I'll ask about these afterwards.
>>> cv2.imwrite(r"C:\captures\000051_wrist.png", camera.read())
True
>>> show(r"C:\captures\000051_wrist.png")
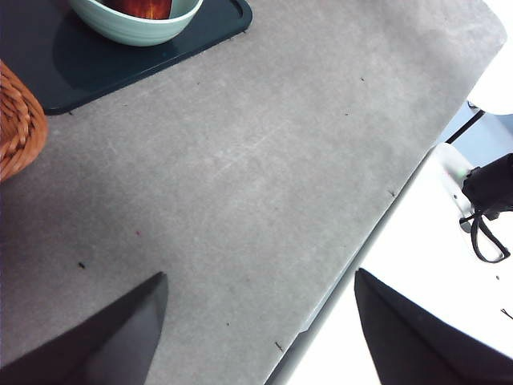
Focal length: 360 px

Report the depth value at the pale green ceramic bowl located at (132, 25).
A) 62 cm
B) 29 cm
B) 29 cm
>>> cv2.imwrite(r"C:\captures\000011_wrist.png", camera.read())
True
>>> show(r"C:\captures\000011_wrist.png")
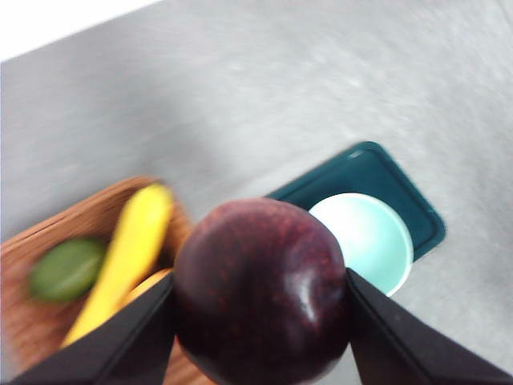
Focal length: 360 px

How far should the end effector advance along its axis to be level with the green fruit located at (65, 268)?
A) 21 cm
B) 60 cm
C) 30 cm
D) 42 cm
A) 21 cm
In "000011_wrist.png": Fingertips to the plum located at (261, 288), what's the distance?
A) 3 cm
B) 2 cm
A) 3 cm
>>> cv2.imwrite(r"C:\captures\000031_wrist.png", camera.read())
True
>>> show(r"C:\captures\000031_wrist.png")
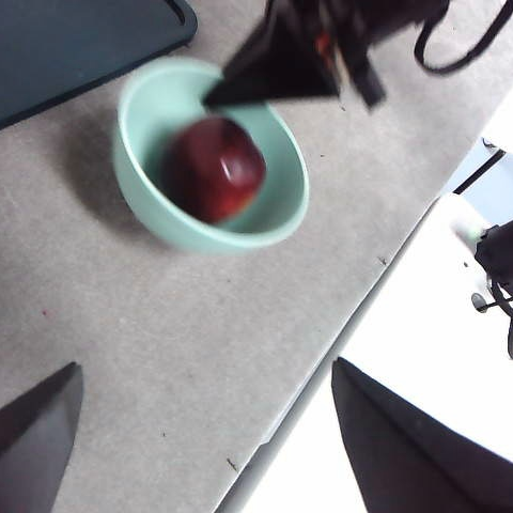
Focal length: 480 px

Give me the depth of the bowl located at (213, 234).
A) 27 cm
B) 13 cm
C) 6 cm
A) 27 cm
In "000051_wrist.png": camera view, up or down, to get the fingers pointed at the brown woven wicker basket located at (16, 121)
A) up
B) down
A) up
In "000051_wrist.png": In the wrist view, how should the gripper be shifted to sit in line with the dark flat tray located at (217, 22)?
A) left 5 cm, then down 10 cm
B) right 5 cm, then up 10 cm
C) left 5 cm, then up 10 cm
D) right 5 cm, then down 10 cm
C) left 5 cm, then up 10 cm
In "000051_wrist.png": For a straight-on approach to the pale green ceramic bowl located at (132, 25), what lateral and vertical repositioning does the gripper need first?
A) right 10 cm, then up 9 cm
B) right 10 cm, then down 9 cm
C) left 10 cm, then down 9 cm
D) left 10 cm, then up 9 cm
D) left 10 cm, then up 9 cm
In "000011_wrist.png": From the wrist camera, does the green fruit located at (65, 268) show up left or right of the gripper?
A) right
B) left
B) left
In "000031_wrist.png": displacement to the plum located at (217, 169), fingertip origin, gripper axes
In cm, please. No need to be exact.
right 0 cm, then up 2 cm, then forward 18 cm
